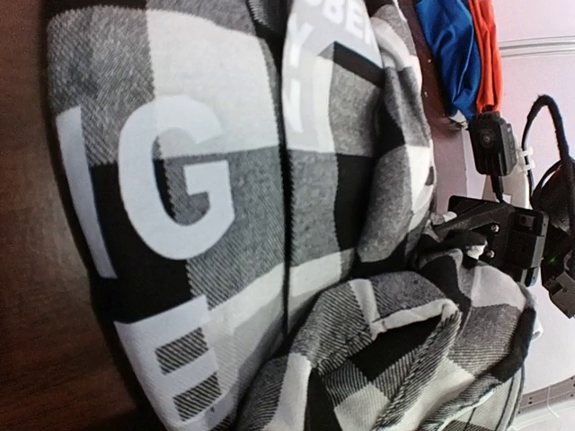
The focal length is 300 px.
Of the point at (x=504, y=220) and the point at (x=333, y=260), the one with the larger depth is the point at (x=504, y=220).
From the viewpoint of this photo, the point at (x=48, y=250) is 5.0 cm away.
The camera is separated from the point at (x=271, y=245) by 8.4 cm.
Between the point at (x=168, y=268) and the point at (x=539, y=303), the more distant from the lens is the point at (x=539, y=303).
